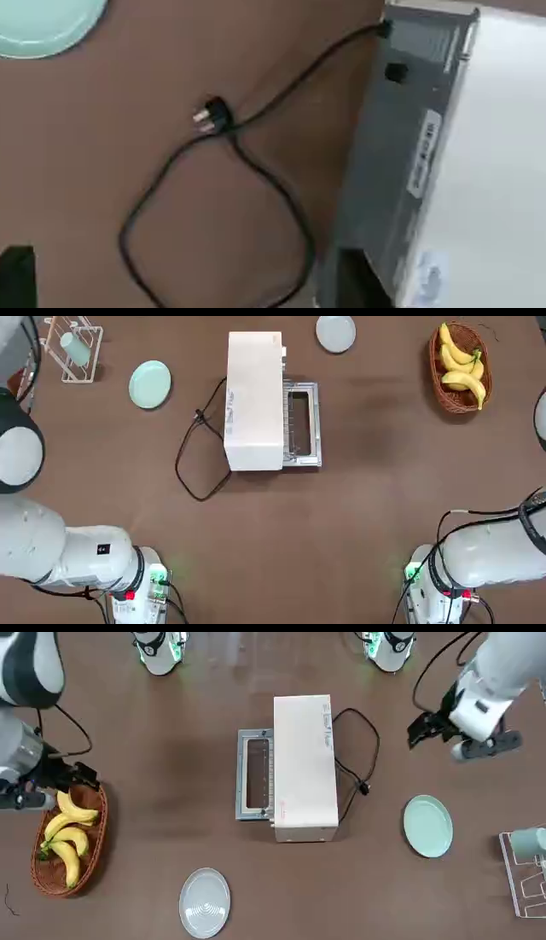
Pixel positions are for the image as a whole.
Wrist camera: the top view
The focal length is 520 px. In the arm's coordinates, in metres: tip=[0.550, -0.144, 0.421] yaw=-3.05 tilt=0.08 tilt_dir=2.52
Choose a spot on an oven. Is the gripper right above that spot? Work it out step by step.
Oven: at (513, 162)
Spot straight below the gripper: (192, 66)
Error right in the image ≈ 0.243 m
Error up in the image ≈ -0.048 m
Image right, in the arm's axes = (cos(yaw), sin(yaw)) = (cos(-3.05), sin(-3.05)) = (-0.996, -0.091)
Image up, in the arm's axes = (-sin(yaw), cos(yaw)) = (0.091, -0.996)
Move = error right * image right + error up * image up = 0.243 * (-0.996, -0.091) + (-0.048) * (0.091, -0.996) = (-0.246, 0.026) m
New position = tip + move = (0.550, -0.144) + (-0.246, 0.026) = (0.304, -0.118) m
Distance to move = sqrt((-0.246)^2 + 0.026^2) = 0.247 m
Lined up (within 0.02 m)? 0.247 >= 0.02, so no
